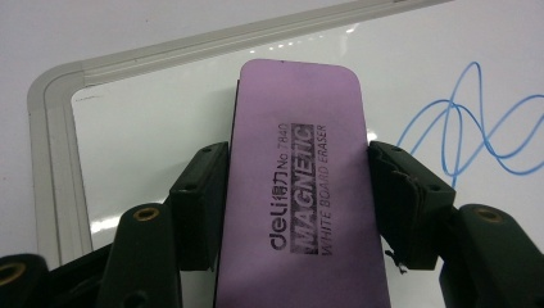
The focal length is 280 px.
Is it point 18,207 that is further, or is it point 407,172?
point 18,207

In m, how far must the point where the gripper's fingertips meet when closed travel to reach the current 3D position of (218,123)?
0.047

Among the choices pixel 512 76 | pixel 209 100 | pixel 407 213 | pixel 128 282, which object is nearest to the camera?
pixel 128 282

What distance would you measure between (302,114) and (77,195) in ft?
0.316

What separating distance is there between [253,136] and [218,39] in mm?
93

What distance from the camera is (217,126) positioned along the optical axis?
13.4 cm

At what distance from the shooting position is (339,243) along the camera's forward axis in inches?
3.06

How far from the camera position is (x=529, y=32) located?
185 millimetres

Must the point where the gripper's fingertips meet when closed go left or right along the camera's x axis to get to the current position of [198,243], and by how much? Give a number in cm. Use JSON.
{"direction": "left", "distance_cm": 2.8}

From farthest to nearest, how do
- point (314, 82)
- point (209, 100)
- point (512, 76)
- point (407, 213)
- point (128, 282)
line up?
point (512, 76)
point (209, 100)
point (314, 82)
point (407, 213)
point (128, 282)

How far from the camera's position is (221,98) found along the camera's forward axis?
0.463 ft

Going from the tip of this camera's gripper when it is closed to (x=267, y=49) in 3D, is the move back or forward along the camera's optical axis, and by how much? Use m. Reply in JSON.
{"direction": "forward", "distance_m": 0.045}

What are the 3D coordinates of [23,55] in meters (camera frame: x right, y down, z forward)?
(-0.140, -0.055, 0.155)

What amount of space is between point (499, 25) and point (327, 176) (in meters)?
0.193

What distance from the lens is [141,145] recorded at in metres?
0.126

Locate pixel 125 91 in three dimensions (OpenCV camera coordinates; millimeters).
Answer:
(-73, -31, 138)

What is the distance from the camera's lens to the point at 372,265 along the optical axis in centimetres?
7.6

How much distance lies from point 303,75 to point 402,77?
0.084m

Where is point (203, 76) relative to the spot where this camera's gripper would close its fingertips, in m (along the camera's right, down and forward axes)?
(-0.046, -0.049, 0.033)

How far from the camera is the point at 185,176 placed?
0.073 metres

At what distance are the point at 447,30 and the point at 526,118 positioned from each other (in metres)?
0.072

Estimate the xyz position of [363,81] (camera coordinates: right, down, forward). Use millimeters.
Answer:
(51, -40, 154)

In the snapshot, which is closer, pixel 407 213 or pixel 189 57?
pixel 407 213

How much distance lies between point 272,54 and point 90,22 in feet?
0.382

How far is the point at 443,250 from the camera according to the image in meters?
0.066

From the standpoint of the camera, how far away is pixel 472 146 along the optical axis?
141mm
